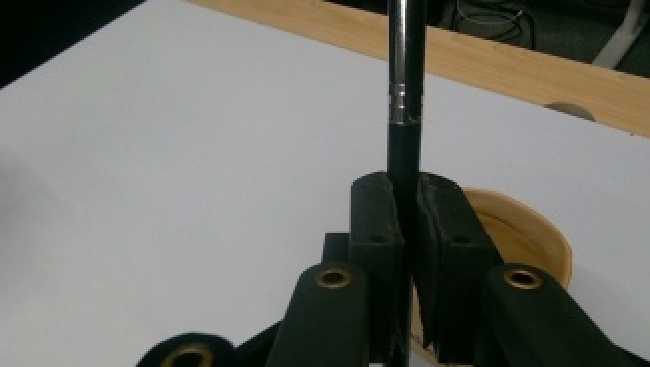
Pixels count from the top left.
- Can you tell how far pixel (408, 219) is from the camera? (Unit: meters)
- 0.097 m
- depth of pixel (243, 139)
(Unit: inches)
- 15.3 in
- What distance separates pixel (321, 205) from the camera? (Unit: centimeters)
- 32.0 cm
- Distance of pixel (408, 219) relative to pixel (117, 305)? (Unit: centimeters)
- 26.8 cm
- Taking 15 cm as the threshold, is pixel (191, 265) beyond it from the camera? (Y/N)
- Y
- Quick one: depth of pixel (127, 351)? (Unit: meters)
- 0.277 m
